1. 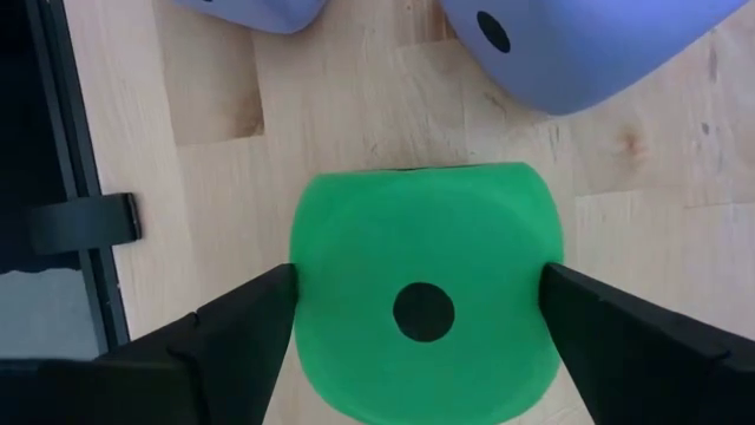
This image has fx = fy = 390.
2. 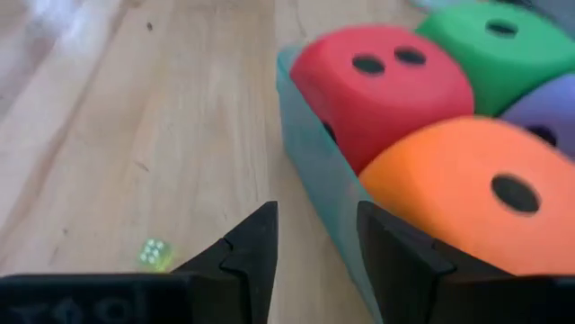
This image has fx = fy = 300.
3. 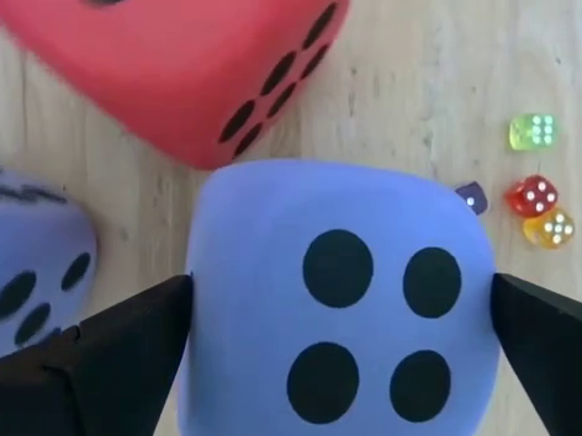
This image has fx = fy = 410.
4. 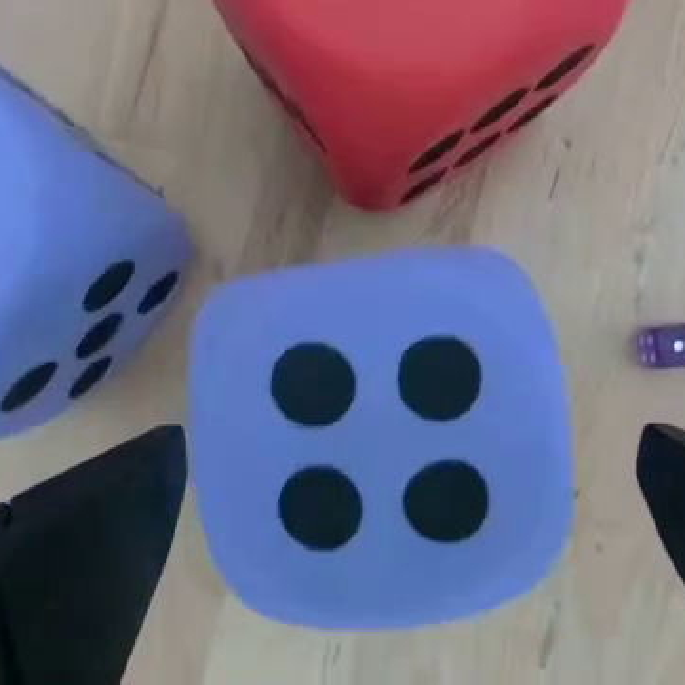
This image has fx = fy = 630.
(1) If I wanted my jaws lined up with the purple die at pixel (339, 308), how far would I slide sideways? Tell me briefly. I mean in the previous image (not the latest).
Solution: Probably 0.2 cm left.
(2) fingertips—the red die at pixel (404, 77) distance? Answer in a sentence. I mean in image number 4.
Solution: I'd put it at 7.6 cm.
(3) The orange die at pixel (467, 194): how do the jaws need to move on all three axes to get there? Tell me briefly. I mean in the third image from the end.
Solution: Should be 5.5 cm right, 0.7 cm up and 0.2 cm forward.
